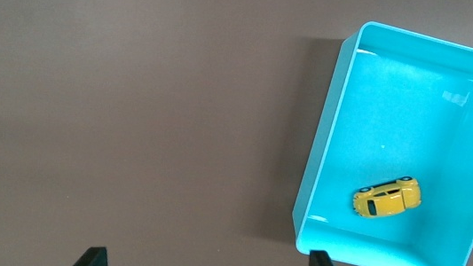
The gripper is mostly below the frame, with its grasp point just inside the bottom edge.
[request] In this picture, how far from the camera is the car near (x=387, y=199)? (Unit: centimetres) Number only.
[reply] 53.4
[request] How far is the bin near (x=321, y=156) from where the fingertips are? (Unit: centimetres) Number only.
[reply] 33.0
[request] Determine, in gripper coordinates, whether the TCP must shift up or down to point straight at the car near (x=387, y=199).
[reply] down
